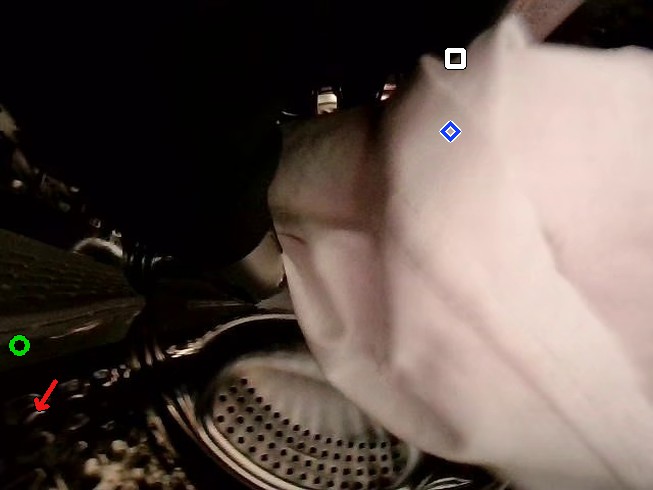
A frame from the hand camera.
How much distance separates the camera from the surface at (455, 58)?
7.2 centimeters
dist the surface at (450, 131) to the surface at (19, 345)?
9.9 centimeters
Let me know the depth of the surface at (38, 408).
6.7 centimeters
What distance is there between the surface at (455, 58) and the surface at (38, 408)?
11.8 centimeters
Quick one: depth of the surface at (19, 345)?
6.5 centimeters
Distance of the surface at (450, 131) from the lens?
6.9 centimeters
